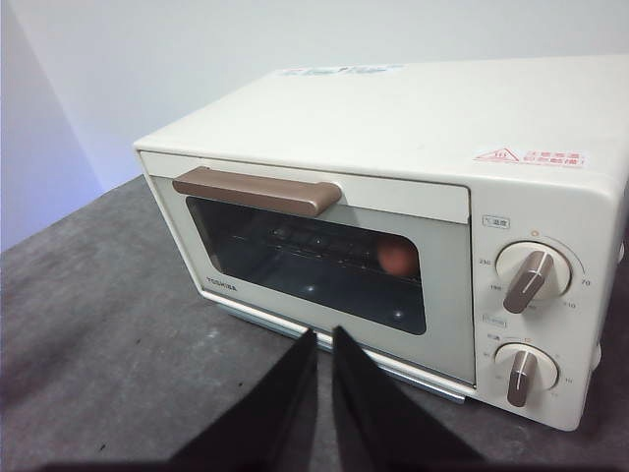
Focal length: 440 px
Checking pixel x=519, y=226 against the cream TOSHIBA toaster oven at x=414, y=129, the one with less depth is pixel x=519, y=226.
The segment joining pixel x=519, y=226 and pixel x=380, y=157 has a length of 8.5 centimetres.
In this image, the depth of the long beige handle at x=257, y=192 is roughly 28.5 centimetres.
